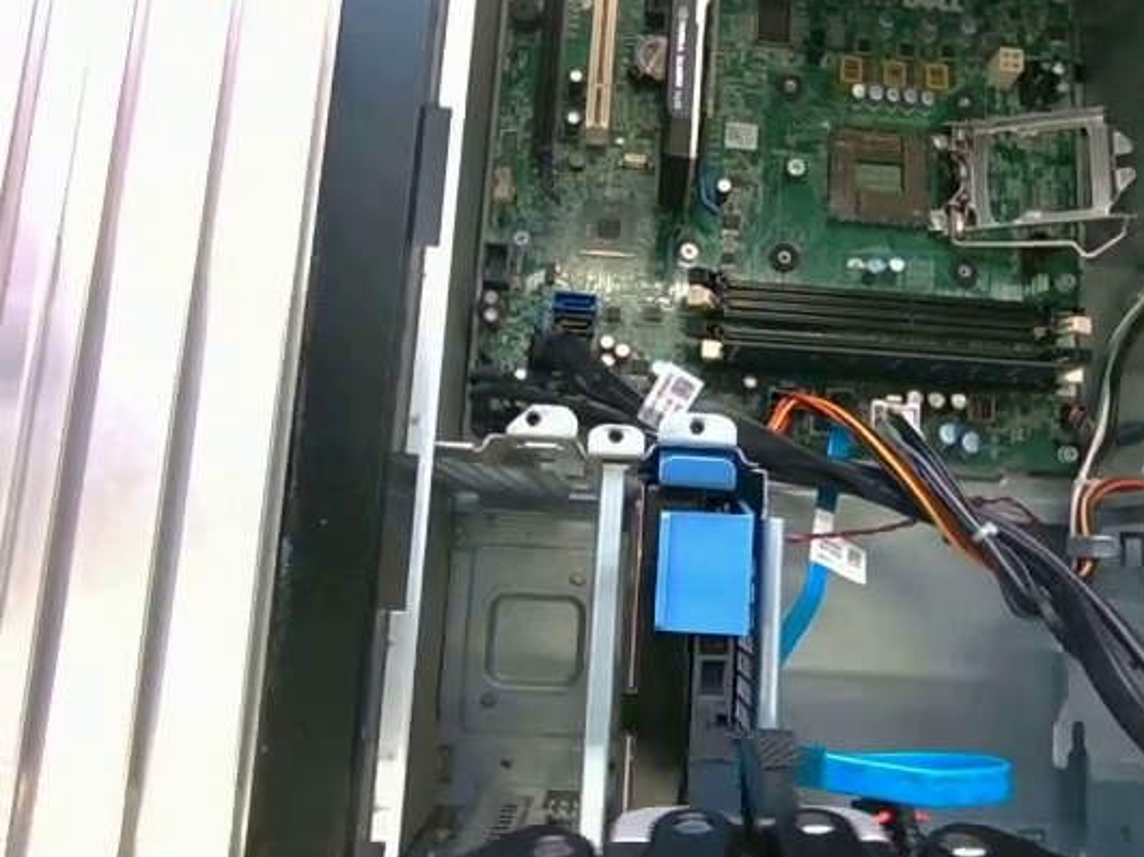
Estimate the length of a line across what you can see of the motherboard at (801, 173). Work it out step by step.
Actual span ≈ 24.1 cm
Edge pixels: (494, 147), (1087, 198)
Span in pixels = √((1087 - 494)² + (198 - 147)²) = 595 px
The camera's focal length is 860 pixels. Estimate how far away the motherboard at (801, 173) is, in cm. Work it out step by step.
Depth = focal length × actual span / span in pixels = 860 × 24.1 / 595 = 34.8 cm
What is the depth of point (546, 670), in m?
0.330
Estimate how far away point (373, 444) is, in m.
0.168
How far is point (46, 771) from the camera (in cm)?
31.3
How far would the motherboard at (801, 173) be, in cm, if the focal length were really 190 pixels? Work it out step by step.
Depth = focal length × actual span / span in pixels = 190 × 24.1 / 595 = 7.7 cm
